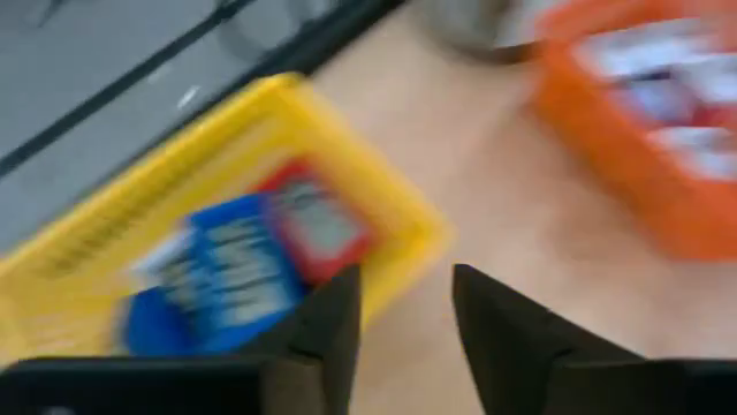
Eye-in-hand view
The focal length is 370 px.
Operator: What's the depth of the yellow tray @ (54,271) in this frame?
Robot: 14.8 centimeters
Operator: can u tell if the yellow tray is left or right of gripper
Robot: left
